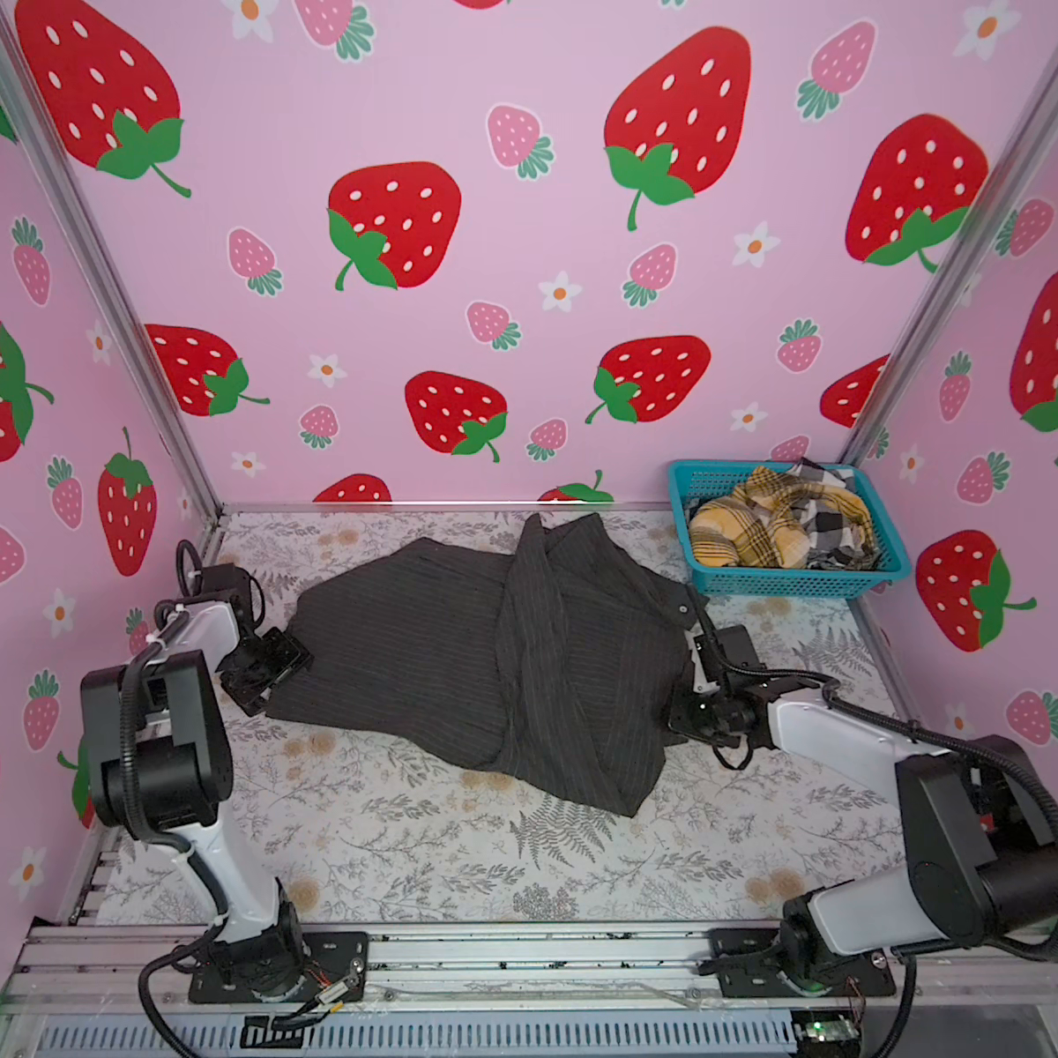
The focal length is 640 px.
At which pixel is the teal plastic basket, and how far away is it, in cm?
(691, 480), 118.1 cm
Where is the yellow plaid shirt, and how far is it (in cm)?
(754, 525), 106.5 cm
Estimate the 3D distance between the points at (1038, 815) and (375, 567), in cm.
90.8
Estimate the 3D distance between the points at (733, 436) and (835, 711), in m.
0.669
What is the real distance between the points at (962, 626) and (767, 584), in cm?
26.4
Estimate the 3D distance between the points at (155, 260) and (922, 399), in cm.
116.6
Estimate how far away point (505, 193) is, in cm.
84.8
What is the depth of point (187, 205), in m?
0.839
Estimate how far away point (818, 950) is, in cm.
65.2
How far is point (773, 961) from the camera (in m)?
0.751
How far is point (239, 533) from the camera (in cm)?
120.0
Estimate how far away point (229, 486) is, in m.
1.231
